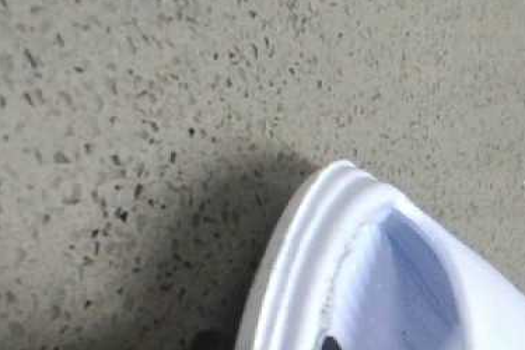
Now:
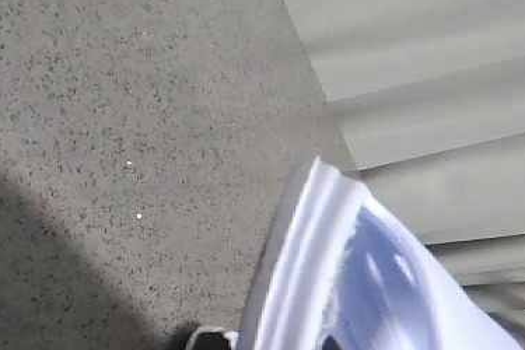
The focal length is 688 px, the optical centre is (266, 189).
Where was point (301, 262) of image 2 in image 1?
moved
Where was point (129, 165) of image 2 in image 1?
[522, 184]
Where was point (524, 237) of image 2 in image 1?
out of view
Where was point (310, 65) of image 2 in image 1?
out of view
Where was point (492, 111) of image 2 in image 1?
out of view
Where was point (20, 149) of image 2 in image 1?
[451, 159]
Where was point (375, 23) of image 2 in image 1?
out of view
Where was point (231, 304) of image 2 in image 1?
out of view
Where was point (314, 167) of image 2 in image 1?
moved
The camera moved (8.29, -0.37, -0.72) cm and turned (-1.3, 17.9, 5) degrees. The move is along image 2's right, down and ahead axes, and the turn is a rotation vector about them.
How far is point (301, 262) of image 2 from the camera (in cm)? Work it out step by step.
Match in image 1: it moved, so can't triangulate
Estimated depth ≈ 10.7 cm
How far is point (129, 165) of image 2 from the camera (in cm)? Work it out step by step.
Match in image 1: (522, 184)
Lens distortion: small
Without the rotation = (522, 184) rotated by (1.3, -17.9, -5) degrees = (295, 157)
Parallax in x = 295 - 129 = 166 px
Pixels from centre = 295 - 266 = 29 px
Depth = (focal length · move right - pixels from centre · move ahead) / parallax = (688 · 8.29 - 29 · (-0.72)) / 166 = (5703.52 - (-20.88)) / 166 = 5724.4 / 166 = 34.5 cm
